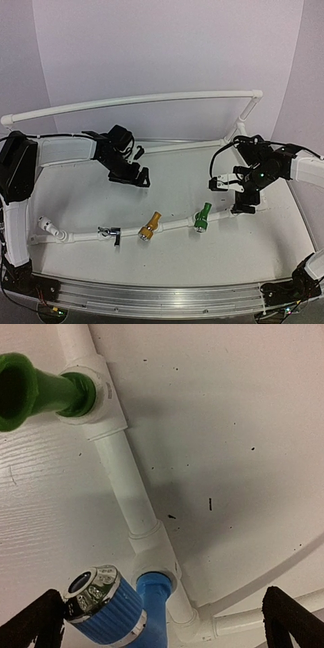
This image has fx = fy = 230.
To center on the blue faucet at pixel (111, 611), the arm must translate left.
